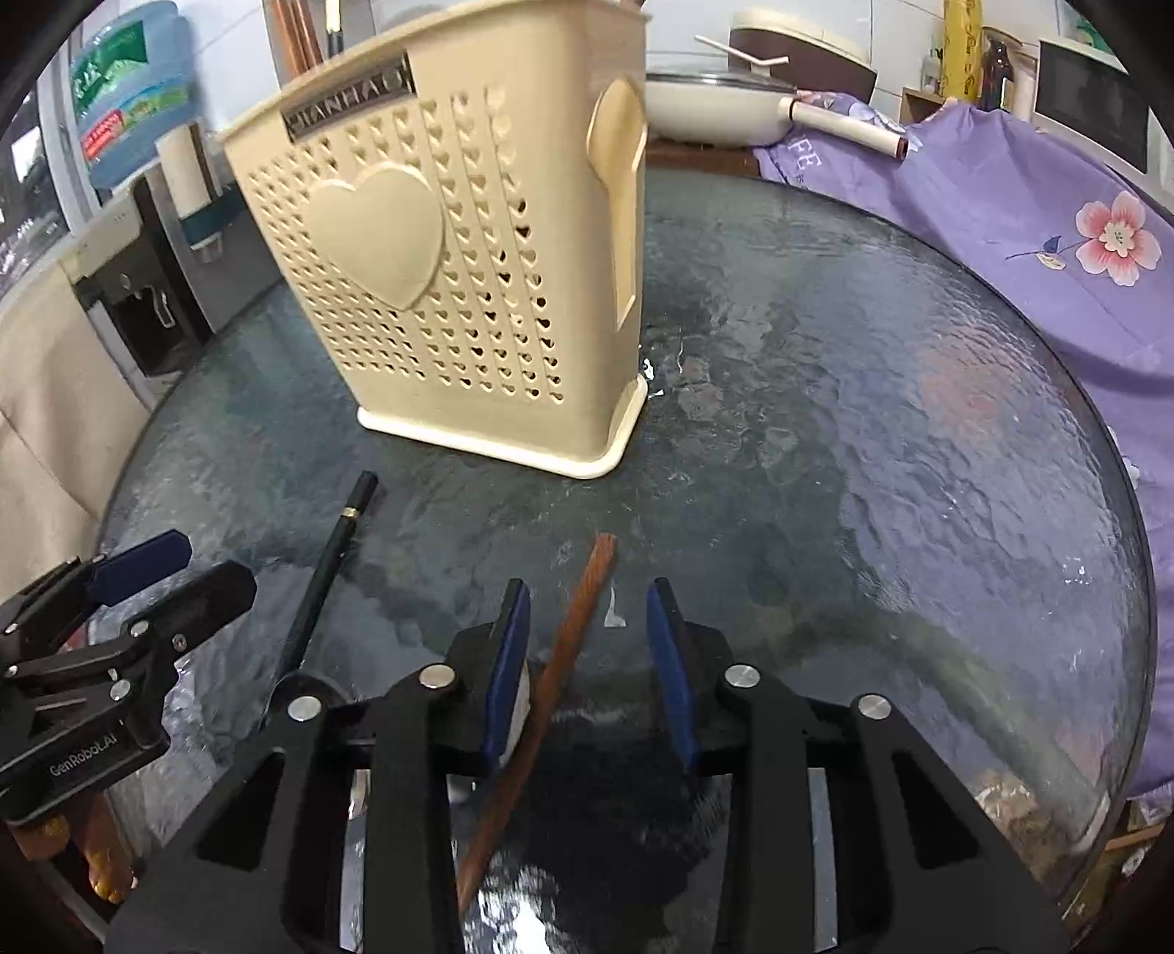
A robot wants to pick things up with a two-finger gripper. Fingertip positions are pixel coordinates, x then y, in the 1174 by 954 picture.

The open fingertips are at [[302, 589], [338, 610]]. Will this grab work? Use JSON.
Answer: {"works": true}

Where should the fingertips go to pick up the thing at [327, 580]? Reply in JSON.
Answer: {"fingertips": [[307, 574], [350, 586]]}

